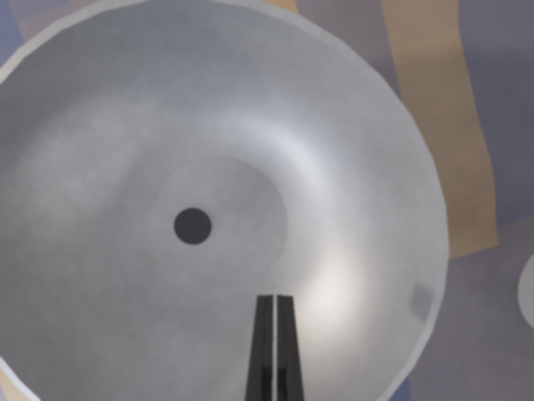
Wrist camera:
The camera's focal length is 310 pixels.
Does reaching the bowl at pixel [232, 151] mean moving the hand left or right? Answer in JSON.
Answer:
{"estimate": "left"}
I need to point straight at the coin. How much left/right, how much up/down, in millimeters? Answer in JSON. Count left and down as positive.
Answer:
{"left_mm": 44, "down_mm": -7}
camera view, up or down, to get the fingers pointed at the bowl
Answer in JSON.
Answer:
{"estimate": "up"}
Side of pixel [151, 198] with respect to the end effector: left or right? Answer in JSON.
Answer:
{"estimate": "left"}
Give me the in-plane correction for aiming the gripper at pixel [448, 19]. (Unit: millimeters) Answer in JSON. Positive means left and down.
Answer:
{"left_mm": -80, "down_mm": -106}
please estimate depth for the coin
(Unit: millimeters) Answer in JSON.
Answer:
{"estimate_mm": 165}
